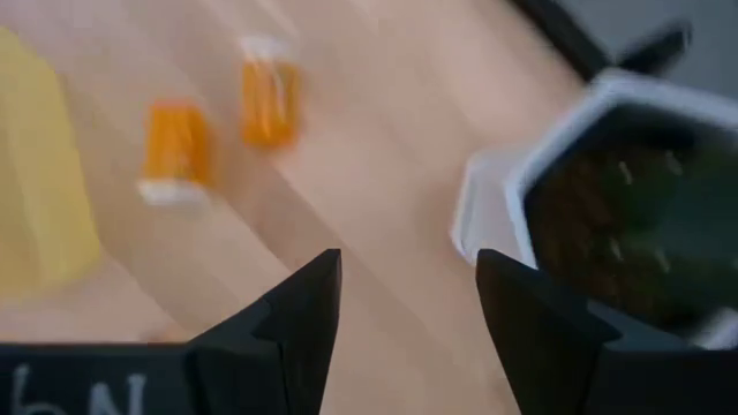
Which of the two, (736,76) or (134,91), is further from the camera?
(736,76)

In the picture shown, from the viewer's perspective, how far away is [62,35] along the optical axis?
28.4 centimetres

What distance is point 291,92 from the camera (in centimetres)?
28.5

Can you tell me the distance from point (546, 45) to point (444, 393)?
311 mm

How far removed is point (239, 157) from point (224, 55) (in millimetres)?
82

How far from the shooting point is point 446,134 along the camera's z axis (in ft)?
1.026

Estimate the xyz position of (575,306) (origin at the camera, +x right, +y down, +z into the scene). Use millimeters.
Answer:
(40, 19, 72)

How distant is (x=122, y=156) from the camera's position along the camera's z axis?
0.287m

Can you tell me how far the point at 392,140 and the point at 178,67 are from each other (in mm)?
180

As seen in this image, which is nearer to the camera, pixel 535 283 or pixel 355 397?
pixel 535 283

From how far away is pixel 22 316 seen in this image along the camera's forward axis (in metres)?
0.277

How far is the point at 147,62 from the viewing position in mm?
290

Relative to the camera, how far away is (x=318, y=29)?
0.997 feet

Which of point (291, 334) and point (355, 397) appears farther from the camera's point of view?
point (355, 397)

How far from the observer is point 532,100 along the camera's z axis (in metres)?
0.321

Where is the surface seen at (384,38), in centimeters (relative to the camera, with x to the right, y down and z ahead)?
(1.3, -14.1, 30.9)

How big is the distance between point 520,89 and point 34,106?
1.226 feet

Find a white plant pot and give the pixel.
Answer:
(624,197)
